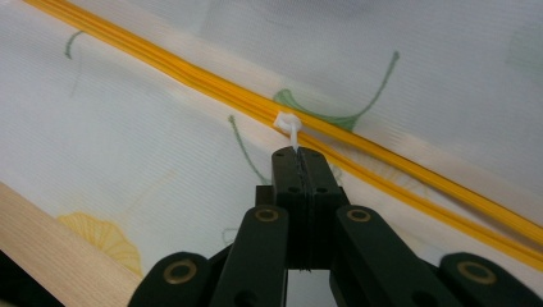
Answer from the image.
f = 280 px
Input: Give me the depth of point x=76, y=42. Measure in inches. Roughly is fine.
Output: 7 in
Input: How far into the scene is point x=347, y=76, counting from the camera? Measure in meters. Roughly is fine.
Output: 0.14 m
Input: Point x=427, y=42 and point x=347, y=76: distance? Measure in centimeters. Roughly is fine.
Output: 4 cm
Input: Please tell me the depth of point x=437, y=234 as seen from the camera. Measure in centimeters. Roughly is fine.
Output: 13 cm
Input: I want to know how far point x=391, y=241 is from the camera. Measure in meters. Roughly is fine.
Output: 0.06 m
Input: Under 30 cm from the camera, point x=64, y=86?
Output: yep
